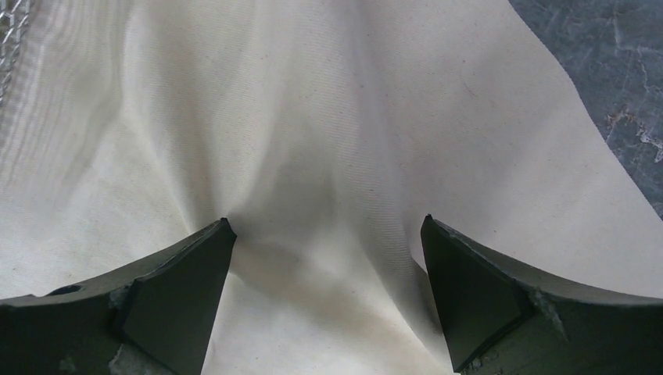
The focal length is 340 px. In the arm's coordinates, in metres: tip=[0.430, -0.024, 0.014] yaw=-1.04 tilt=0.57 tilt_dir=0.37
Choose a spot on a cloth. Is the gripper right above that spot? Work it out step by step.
Cloth: at (318, 119)
Going straight down, the gripper lands at: (326, 226)
Gap right in the image ≈ -0.003 m
Gap up in the image ≈ 0.047 m
Image right, in the arm's axes = (cos(yaw), sin(yaw)) = (cos(-1.04), sin(-1.04)) = (0.506, -0.862)
Image up, in the arm's axes = (-sin(yaw), cos(yaw)) = (0.862, 0.506)
Move = gap right × image right + gap up × image up = -0.003 × (0.506, -0.862) + 0.047 × (0.862, 0.506) = (0.039, 0.026) m
New position = tip + move = (0.430, -0.024) + (0.039, 0.026) = (0.469, 0.002) m
Distance to move = √(0.039² + 0.026²) = 0.047 m
Lined up (within 0.02 m)? 0.047 ≥ 0.02, so no
